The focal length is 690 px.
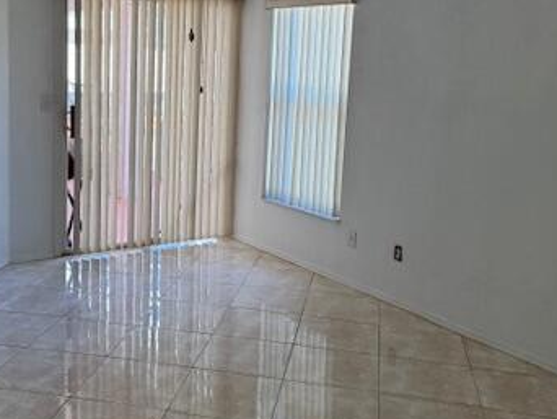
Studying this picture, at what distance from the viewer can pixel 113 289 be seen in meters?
4.55

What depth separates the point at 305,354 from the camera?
3759 millimetres

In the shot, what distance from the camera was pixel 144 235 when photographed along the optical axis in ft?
18.0

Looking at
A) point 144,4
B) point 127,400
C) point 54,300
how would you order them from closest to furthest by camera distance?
point 127,400 → point 54,300 → point 144,4

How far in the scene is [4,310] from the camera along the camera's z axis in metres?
4.07

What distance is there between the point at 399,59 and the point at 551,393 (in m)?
2.04

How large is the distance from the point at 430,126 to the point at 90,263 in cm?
261

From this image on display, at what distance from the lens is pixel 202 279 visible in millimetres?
4888

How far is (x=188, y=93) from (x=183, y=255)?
4.21 feet

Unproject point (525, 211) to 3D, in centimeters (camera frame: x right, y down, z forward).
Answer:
(127, 0, 375)

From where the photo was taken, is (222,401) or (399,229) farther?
(399,229)

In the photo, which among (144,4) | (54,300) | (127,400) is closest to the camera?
(127,400)

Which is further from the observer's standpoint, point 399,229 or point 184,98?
point 184,98

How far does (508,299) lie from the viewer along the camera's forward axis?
12.8 ft

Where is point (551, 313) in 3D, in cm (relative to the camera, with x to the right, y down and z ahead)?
(137, 52, 370)

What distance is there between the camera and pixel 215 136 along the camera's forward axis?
574 cm

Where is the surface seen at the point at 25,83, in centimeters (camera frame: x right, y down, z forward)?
(-181, -89, 476)

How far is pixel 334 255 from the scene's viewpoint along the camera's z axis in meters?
5.01

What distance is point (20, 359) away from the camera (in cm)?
344

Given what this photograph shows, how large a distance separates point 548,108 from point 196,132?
9.38 feet

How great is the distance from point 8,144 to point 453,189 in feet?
9.87

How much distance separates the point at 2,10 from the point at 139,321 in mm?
2348

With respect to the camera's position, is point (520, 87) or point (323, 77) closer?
point (520, 87)
